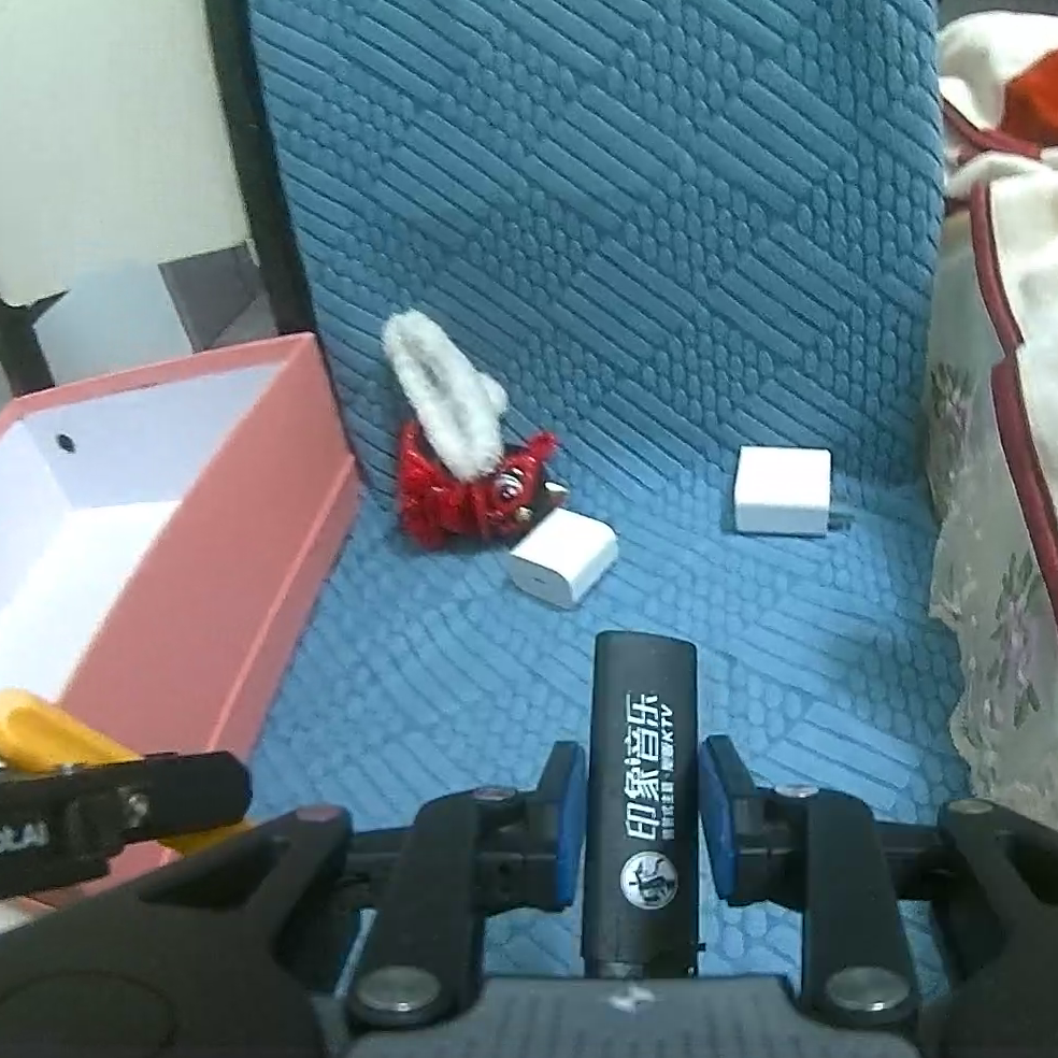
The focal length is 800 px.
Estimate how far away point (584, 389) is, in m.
0.462
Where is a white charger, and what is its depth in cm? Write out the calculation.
Pixel: (566, 556)
Opposite edges: (529, 593), (596, 519)
Apparent span = sqrt((596 - 529)**2 + (593 - 519)**2) = 100 px
True span ~ 5.4 cm
Depth = focal length * true span / apparent span = 800 * 5.4 / 100 = 43.2 cm
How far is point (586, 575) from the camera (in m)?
0.419
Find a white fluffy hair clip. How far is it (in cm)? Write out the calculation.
Pixel: (458, 405)
Opposite edges: (413, 408), (484, 374)
Apparent span = sqrt((484 - 413)**2 + (408 - 374)**2) = 79 px
True span ~ 4.5 cm
Depth = focal length * true span / apparent span = 800 * 4.5 / 79 = 45.6 cm
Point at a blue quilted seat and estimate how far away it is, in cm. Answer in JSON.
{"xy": [637, 143], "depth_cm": 36.2}
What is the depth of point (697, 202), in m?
0.380
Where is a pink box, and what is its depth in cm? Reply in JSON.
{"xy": [99, 575], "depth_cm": 49.7}
